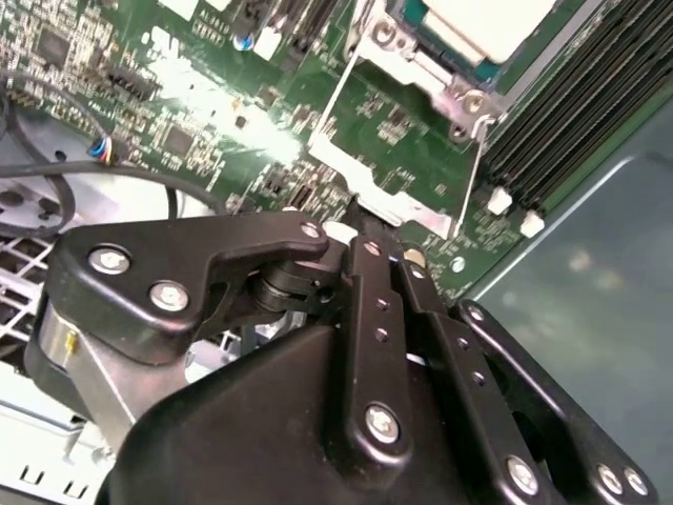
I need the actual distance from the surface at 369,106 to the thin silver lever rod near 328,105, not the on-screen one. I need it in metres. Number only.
0.017
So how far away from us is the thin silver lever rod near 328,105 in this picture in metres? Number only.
0.176
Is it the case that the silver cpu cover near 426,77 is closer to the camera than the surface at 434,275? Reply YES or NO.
YES
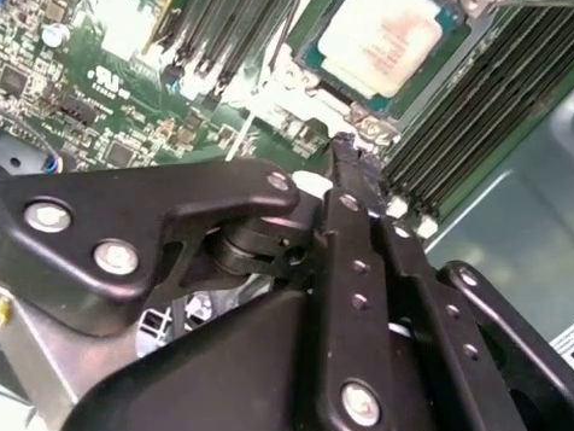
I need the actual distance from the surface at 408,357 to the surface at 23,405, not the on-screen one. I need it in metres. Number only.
0.216
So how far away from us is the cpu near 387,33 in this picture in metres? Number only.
0.201
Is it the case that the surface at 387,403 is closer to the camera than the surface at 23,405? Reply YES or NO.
YES
